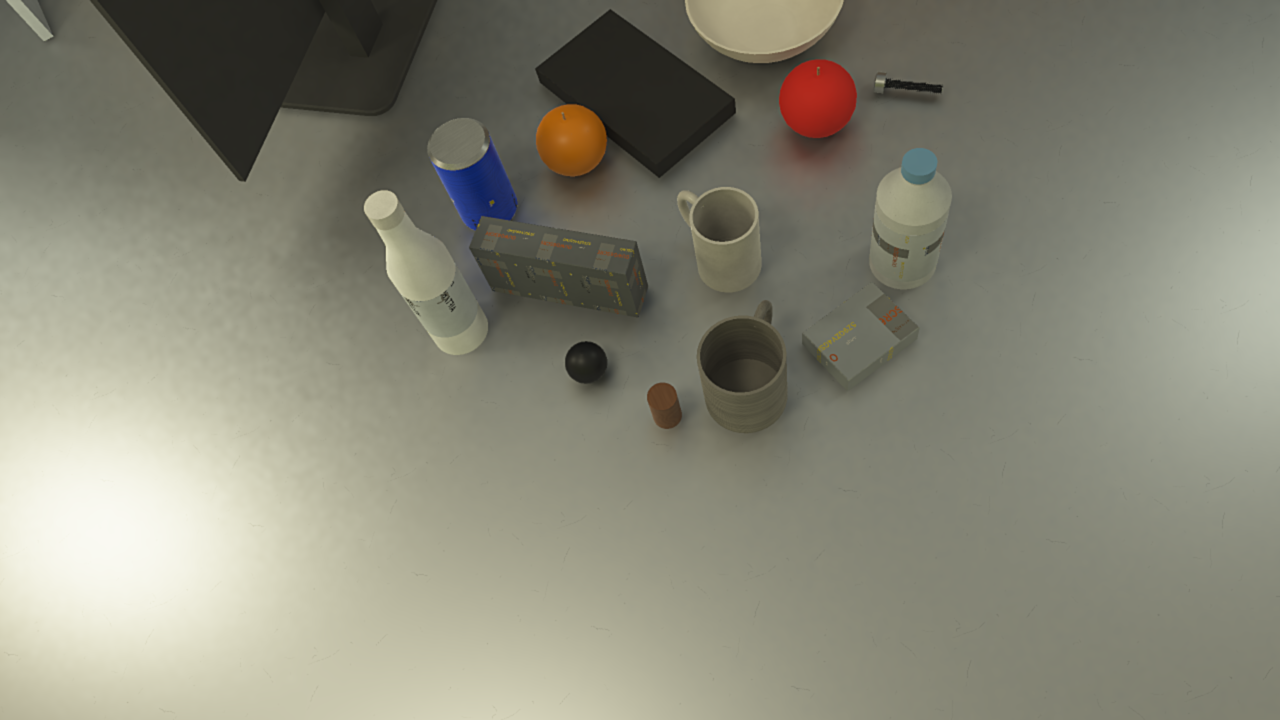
What's the depth of the box near (x=637, y=91) in this frame? I need it in mm. 1150
In this picture, how far from the camera is the mug near (x=724, y=224)? I need it in mm. 1048
Can you tell how far point (x=556, y=418) is from the camera? I need it in mm. 1011
i need the depth for point (x=366, y=91)
I need it in mm. 1231
Work out how far the bottle near (x=427, y=278) is from the camera's viewpoint. I need it in mm. 933
which one is more distant the can near (x=472, y=171) or point (x=39, y=3) point (x=39, y=3)
